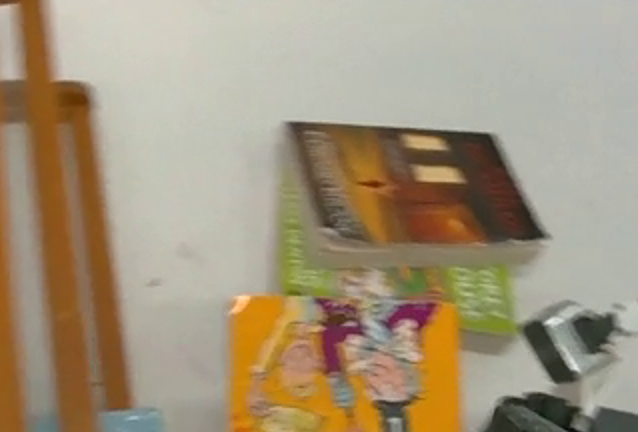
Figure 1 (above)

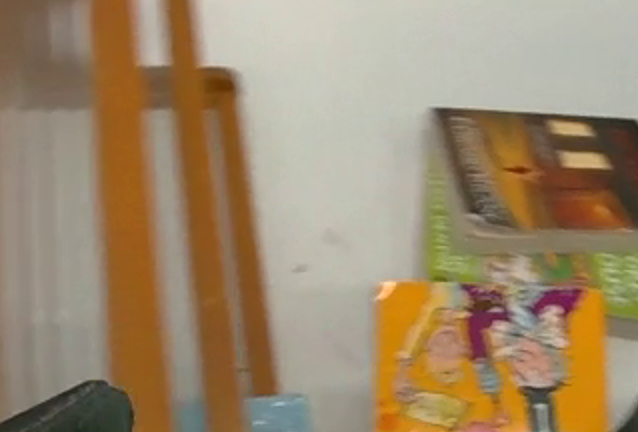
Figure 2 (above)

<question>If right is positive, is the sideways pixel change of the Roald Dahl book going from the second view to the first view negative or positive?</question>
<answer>Negative.</answer>
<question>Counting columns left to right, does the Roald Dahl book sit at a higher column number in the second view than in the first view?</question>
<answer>Yes.</answer>
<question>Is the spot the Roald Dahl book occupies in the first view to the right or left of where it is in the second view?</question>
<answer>Left.</answer>
